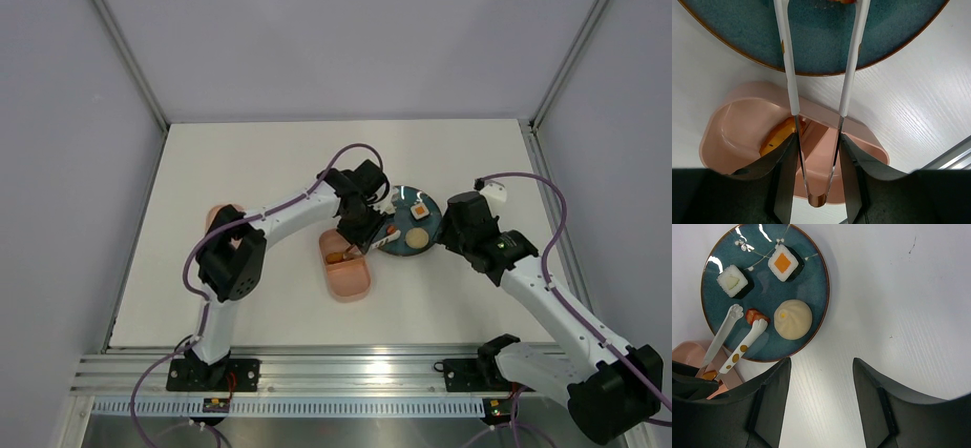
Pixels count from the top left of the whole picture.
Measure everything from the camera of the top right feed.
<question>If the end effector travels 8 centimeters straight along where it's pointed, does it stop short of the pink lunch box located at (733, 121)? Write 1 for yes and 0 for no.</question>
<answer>0</answer>
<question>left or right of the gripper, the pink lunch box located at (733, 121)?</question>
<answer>Left</answer>
